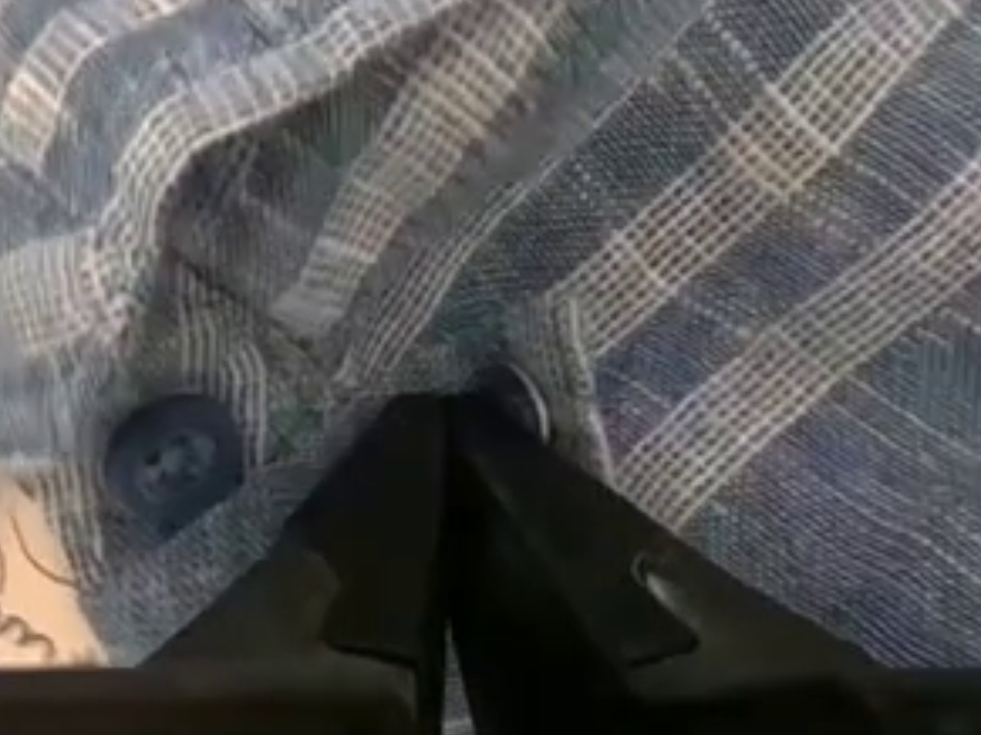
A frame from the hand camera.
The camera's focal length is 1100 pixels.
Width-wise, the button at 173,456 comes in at 14 millimeters.
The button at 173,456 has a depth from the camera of 105 millimeters.
